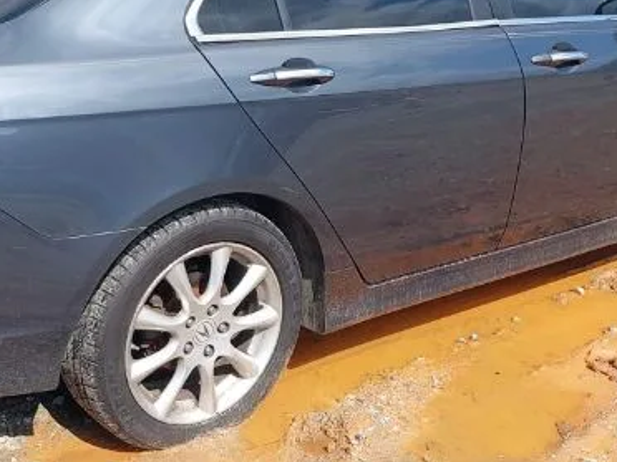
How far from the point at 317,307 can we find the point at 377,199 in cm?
39

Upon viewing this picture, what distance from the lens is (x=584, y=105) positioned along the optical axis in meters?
4.15

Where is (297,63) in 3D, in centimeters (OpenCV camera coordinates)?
(-3, -48, 336)

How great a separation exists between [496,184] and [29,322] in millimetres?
1696

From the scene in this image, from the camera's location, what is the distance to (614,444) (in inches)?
146

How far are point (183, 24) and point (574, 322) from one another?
6.92 ft

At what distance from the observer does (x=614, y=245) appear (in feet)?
17.5

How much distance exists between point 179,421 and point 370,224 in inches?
32.8

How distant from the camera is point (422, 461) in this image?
11.6 feet

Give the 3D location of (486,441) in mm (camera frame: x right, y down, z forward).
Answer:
(540, 639, 3687)

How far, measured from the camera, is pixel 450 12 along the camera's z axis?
3.82 meters

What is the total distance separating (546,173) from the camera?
13.5 ft

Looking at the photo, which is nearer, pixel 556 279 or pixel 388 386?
pixel 388 386

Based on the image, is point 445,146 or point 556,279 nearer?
point 445,146

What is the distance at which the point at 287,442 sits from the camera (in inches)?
141

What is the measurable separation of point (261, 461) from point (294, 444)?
146 millimetres

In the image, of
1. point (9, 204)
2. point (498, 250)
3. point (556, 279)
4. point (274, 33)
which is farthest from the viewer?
point (556, 279)

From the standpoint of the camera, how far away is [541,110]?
4.00 meters

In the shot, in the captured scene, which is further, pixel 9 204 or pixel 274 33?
pixel 274 33

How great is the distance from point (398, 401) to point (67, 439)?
1073 millimetres

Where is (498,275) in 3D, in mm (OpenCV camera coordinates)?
(662, 154, 4204)

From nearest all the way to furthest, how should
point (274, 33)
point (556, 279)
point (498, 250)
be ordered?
1. point (274, 33)
2. point (498, 250)
3. point (556, 279)

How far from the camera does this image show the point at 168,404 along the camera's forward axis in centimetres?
338
